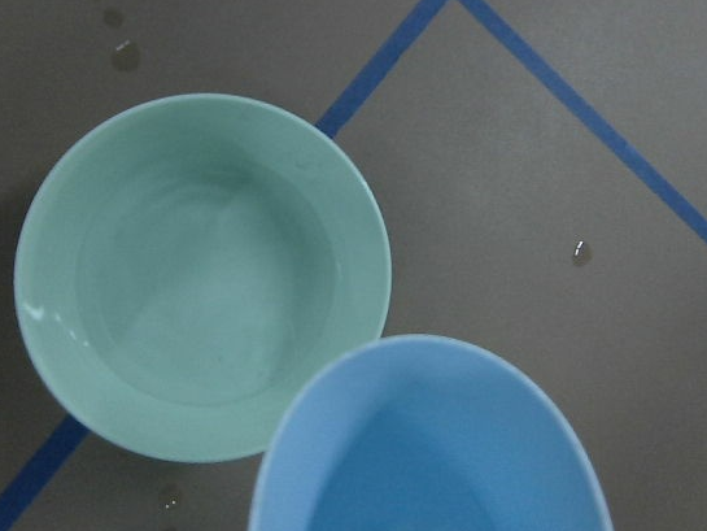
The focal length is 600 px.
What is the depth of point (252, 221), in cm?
24.3
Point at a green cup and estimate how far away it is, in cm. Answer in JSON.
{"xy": [203, 249], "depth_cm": 23.7}
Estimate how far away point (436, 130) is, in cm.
27.7
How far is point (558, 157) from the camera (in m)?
0.295
